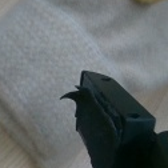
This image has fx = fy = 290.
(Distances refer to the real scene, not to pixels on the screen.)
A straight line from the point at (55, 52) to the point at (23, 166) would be 6.7 centimetres long.
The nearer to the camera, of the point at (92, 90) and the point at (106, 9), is the point at (92, 90).
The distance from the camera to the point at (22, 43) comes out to 14.8 centimetres.
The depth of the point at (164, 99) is 21.9 centimetres.
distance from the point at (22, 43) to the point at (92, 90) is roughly 6.3 centimetres
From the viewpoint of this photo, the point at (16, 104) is 14.5 centimetres away.
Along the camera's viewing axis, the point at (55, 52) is 14.7 centimetres out.
